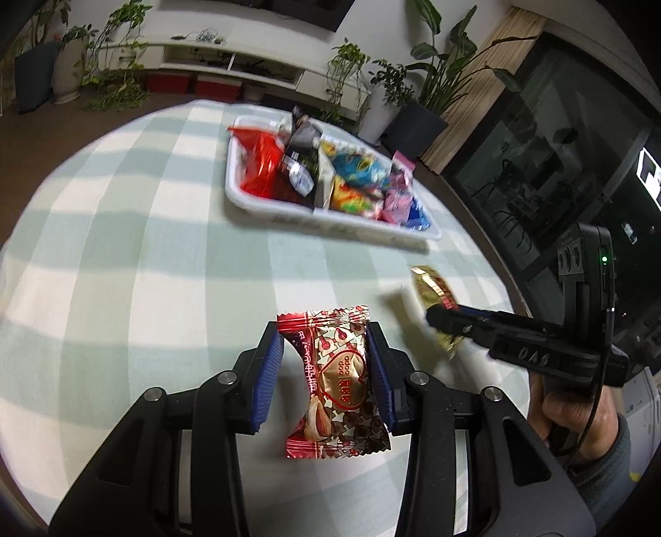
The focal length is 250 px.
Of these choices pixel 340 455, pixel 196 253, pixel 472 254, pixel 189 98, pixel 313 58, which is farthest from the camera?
pixel 313 58

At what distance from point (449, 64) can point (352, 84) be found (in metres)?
0.954

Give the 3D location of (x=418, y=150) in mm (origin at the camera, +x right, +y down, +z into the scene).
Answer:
(841, -1010, 1978)

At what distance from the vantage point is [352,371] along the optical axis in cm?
10.1

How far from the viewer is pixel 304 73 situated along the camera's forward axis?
4.348ft

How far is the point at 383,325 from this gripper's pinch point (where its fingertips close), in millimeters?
103

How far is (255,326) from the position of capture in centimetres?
16.6

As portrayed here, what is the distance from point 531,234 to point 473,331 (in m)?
2.492

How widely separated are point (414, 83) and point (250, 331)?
2382mm

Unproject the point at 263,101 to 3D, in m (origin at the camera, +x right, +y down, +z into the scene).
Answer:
(-0.438, -1.209, 1.569)

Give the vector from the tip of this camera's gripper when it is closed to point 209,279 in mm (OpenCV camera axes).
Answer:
(-81, -25, 40)

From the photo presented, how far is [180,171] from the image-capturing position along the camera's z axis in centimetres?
22.0

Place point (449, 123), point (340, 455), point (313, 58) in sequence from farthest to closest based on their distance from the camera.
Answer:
1. point (449, 123)
2. point (313, 58)
3. point (340, 455)

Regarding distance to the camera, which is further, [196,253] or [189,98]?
[189,98]

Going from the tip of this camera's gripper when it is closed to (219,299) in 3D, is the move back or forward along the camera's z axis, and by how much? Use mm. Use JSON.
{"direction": "forward", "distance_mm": 35}

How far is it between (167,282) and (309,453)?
13.9 cm

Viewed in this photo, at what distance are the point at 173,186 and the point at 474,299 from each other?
1.281ft

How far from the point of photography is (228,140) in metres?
0.291

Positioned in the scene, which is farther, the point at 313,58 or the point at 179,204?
the point at 313,58

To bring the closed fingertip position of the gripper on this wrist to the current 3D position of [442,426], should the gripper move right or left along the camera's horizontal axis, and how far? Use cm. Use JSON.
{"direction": "right", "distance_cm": 3.3}

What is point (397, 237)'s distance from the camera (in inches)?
11.66

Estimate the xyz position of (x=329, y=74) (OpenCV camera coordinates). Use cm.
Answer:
(4.5, -127.6, 136.2)

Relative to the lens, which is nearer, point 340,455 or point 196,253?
point 340,455

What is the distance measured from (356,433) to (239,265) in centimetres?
14.5

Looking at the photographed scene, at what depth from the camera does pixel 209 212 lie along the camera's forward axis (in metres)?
0.206

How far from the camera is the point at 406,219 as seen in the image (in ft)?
1.011

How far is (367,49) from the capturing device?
1430mm
